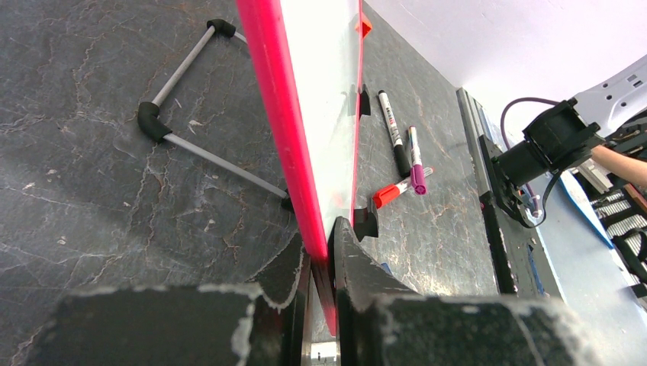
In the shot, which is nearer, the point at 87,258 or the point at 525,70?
the point at 87,258

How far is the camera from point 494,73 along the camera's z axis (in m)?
0.766

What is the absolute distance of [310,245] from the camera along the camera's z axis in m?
0.099

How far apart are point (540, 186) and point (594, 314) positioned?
0.888 ft

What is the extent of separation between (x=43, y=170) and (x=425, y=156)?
0.377 metres

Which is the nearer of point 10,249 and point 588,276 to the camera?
point 10,249

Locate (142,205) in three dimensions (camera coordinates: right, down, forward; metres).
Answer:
(-0.095, 0.010, 0.167)

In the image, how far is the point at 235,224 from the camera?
0.638 feet

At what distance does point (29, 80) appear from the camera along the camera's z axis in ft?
0.541

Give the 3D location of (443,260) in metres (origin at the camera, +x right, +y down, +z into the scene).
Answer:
(0.110, 0.073, 0.318)

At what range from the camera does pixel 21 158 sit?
0.144 meters

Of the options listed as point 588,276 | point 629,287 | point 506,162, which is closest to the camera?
point 506,162

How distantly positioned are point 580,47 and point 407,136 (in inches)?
22.26

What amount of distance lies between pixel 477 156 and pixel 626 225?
4.150m

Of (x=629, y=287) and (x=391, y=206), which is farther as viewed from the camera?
(x=629, y=287)

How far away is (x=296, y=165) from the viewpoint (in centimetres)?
7.6

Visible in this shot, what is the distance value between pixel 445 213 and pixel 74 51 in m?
0.352

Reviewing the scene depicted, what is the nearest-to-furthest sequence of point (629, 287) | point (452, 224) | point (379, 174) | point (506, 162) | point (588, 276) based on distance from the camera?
point (379, 174) → point (452, 224) → point (506, 162) → point (588, 276) → point (629, 287)

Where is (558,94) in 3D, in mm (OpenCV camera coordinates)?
(544, -214, 777)

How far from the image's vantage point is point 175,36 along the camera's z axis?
0.822 feet

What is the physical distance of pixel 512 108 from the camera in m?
0.808

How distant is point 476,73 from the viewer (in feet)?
2.530

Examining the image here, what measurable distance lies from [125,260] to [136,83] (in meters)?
0.116
